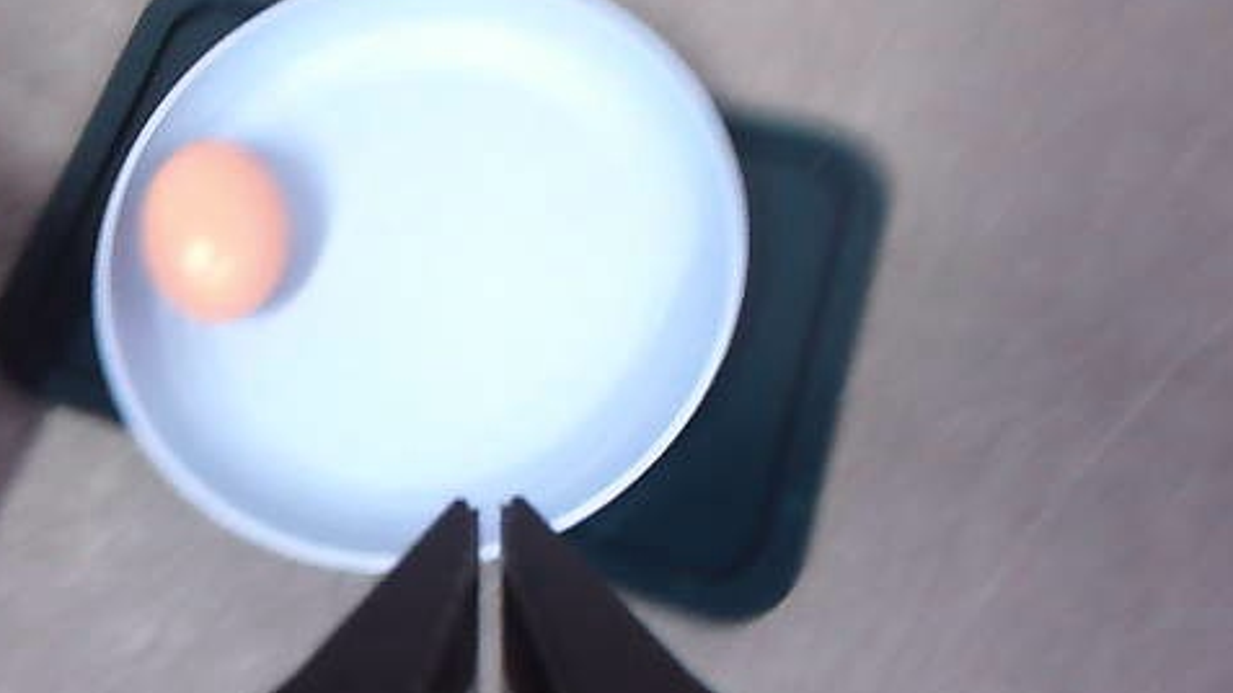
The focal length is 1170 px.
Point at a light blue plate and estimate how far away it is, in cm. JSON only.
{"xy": [500, 319], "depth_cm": 36.9}
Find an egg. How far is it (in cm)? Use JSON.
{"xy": [213, 210], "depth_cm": 34.7}
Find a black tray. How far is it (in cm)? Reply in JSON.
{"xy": [706, 533], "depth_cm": 34.5}
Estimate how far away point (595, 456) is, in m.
0.338
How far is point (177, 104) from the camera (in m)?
0.380
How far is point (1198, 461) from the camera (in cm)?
34.9
